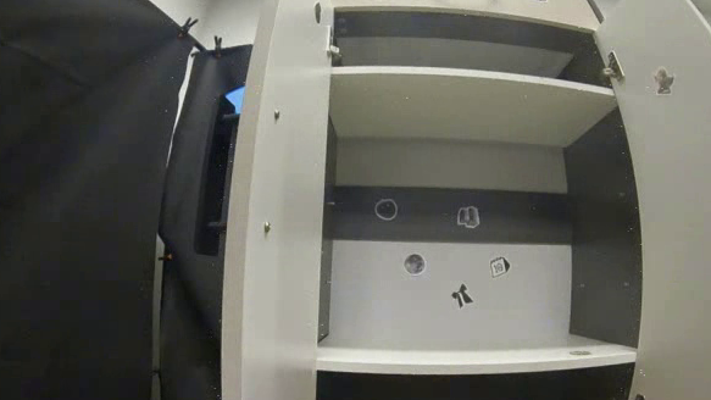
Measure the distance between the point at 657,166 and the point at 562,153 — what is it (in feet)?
1.180

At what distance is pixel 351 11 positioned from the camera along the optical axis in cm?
61.1

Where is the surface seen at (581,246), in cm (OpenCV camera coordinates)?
(43.6, 8.6, 65.7)

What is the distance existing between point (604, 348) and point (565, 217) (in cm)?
34.8

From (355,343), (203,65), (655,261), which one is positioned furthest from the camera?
(203,65)

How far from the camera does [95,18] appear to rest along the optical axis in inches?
28.95

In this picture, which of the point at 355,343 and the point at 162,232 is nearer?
the point at 355,343

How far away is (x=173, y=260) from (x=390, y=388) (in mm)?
701

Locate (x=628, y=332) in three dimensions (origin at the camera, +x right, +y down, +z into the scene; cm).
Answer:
(40.3, 19.6, 43.3)

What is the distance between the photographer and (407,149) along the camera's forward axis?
31.12 inches

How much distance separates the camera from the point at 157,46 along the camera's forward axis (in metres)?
1.007

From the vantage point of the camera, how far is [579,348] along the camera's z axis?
0.472 meters

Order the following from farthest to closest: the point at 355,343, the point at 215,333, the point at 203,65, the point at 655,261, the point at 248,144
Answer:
the point at 203,65, the point at 215,333, the point at 355,343, the point at 655,261, the point at 248,144

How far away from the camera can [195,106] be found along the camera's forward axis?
112.3 centimetres

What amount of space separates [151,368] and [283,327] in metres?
0.898

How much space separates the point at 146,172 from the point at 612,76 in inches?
43.48

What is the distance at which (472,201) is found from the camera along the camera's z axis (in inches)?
29.54

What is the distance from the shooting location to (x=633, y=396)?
35.9 centimetres

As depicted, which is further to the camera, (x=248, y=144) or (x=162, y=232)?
(x=162, y=232)

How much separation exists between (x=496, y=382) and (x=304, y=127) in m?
0.593

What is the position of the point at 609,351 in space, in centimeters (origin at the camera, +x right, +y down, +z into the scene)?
(35.0, 21.4, 40.8)

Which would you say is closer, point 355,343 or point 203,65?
point 355,343

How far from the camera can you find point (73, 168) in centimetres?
72.6
